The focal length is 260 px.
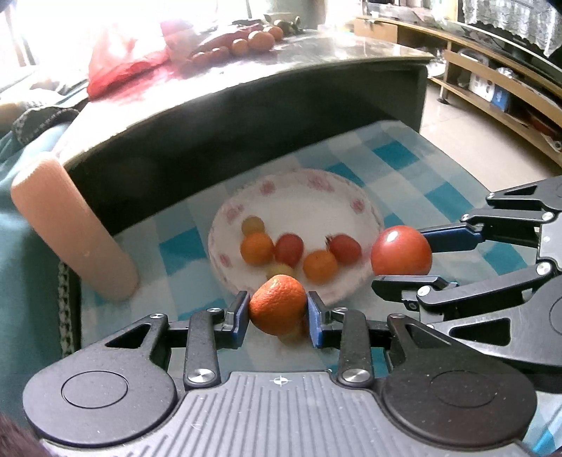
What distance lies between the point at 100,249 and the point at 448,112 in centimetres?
143.5

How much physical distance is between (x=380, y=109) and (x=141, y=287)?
0.447 metres

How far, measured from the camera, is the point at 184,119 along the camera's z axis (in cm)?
26.6

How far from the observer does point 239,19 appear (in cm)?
59.8

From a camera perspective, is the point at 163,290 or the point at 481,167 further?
the point at 481,167

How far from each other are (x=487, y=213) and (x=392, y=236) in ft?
0.215

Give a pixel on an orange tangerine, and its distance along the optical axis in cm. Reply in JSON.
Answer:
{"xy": [278, 304], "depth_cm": 13.5}

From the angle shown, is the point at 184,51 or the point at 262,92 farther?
the point at 184,51

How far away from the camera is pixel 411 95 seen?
38.4 cm

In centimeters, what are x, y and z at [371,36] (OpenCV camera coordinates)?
(59.4, -130.6, 125.7)

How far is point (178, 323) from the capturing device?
9.8 cm

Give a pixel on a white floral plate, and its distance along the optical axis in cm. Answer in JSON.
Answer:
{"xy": [365, 207], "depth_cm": 27.4}

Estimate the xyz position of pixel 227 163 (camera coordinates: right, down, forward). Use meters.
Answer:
(-0.072, -0.101, 0.344)

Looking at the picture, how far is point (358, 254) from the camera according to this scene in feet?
0.813

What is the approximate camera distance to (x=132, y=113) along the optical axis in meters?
0.266

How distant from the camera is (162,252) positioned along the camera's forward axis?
12.12 inches

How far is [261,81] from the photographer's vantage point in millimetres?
269

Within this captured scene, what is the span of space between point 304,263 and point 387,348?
6.22 inches
